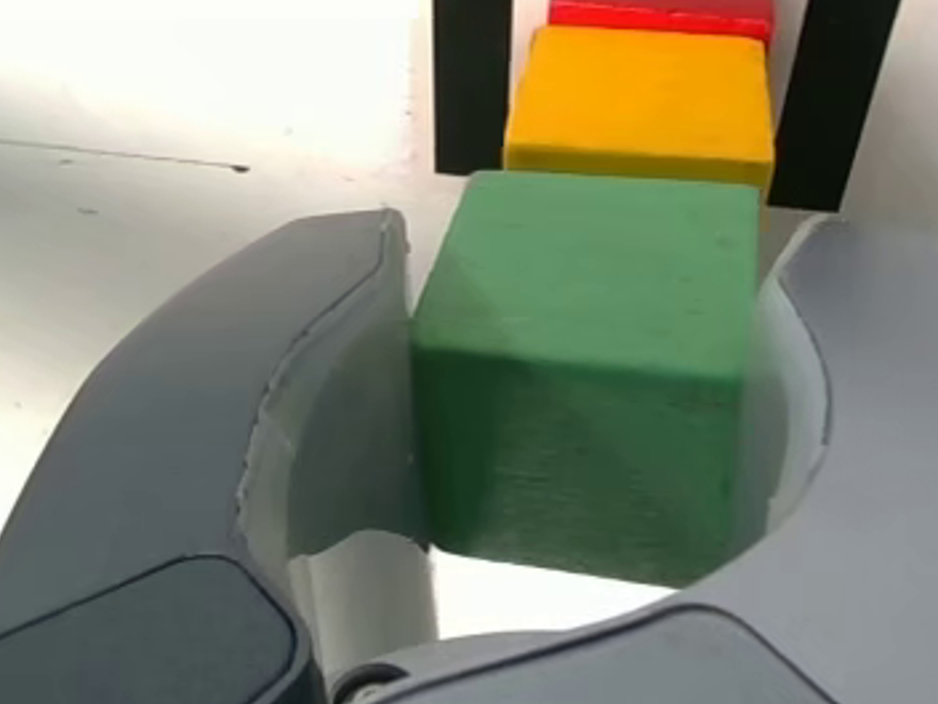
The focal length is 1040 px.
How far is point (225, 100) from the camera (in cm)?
26.1
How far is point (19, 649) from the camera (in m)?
0.071
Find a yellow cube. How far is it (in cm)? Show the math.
Pixel: (616, 102)
Endpoints: (517, 94), (769, 115)
Apparent size = √((769 − 517)² + (115 − 94)²) = 253 px
Real size ≈ 3.9 cm
Depth = focal length × real size / apparent size = 1040 × 3.9 / 253 = 16.0 cm
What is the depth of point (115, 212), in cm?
29.5
